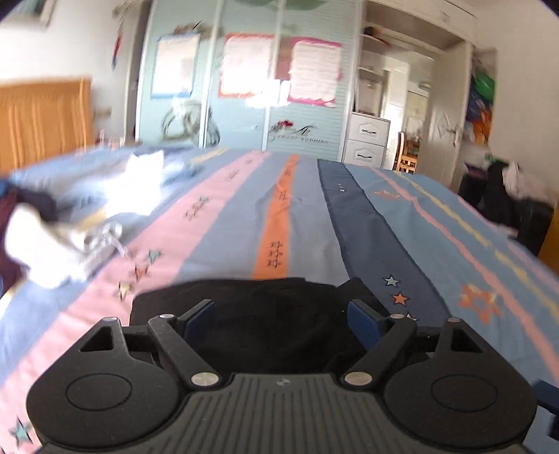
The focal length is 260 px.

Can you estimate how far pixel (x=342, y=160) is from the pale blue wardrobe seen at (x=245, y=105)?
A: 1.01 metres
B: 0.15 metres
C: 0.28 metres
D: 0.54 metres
A
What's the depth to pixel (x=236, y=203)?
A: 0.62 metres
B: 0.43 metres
A
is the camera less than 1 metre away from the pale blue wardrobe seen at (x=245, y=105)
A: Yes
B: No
B
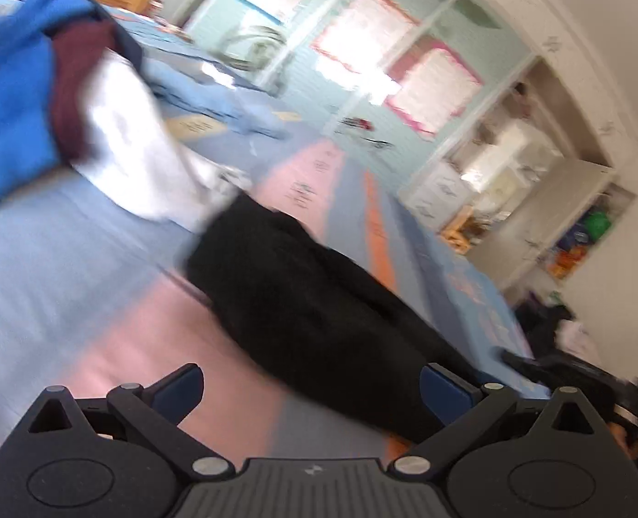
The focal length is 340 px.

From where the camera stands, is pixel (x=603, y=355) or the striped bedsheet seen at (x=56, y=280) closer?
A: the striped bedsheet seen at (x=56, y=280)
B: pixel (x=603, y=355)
A
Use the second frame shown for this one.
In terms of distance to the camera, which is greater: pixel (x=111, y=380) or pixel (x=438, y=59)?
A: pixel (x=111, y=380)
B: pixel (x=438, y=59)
B
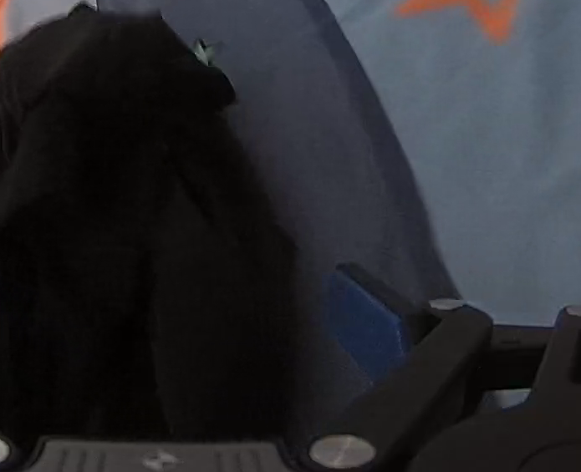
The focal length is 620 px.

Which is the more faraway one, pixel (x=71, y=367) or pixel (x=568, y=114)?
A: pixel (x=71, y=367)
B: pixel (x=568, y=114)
B
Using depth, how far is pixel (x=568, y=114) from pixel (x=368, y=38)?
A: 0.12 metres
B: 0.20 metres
A
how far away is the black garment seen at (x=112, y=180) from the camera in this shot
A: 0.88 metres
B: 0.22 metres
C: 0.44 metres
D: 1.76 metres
B
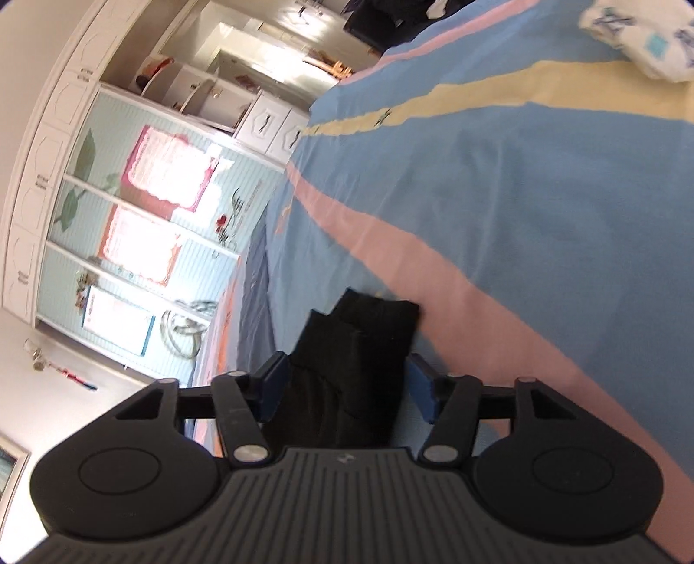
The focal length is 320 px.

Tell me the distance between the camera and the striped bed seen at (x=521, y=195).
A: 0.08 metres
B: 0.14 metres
B
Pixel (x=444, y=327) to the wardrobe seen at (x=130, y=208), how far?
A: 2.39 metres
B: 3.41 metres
A
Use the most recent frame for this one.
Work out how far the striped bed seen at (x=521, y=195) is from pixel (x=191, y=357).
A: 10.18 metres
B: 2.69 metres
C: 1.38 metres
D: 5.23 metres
B
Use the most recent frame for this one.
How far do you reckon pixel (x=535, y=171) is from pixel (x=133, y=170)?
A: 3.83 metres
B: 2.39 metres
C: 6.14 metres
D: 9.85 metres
B
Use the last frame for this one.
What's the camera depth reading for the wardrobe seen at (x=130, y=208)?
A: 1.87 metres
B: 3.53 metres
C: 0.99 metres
A
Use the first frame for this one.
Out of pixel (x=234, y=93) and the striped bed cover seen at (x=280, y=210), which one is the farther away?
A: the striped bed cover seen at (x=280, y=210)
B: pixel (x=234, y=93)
B
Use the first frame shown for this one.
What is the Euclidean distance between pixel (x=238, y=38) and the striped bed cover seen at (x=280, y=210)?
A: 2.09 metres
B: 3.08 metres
A
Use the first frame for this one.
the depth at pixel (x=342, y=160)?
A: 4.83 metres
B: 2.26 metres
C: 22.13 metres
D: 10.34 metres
B
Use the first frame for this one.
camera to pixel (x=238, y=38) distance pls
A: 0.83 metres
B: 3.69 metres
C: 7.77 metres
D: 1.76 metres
D
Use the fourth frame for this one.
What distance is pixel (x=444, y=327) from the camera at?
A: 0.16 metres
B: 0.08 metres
A
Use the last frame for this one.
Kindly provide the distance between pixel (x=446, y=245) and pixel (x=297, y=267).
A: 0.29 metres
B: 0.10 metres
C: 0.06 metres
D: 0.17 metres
A
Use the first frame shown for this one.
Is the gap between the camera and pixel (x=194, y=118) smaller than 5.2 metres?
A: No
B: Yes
B
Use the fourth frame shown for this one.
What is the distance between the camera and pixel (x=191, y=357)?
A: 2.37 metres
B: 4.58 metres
A
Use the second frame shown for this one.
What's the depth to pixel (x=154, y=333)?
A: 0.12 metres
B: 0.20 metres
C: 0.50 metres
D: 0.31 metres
B
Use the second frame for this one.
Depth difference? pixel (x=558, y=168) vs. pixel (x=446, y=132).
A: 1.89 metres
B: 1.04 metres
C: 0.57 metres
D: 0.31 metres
C
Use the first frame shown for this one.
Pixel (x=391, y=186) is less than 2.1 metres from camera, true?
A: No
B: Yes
B
